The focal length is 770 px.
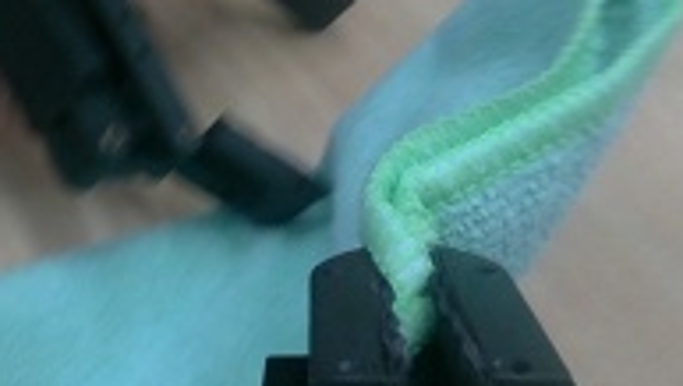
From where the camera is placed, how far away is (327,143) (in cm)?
24.4

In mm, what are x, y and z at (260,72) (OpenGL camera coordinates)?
(-29, 42, -276)

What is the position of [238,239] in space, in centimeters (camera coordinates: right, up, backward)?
(-3.0, -1.4, -22.2)

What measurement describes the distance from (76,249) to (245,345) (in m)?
0.063

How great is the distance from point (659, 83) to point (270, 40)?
13.7cm

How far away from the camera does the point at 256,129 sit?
25.9 centimetres

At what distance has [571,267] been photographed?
0.221 m

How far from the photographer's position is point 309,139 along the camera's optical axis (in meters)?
0.255

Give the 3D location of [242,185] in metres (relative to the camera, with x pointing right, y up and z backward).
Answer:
(-0.027, 0.002, -0.211)

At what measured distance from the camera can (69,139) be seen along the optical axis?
0.189m

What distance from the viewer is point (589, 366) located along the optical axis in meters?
0.202

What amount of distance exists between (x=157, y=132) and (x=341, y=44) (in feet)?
0.358

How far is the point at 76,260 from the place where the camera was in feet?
0.725

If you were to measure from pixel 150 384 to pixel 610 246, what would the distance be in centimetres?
13.6

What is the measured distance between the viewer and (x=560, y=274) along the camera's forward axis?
0.220 metres

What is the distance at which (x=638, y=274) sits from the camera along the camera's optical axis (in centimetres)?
21.9
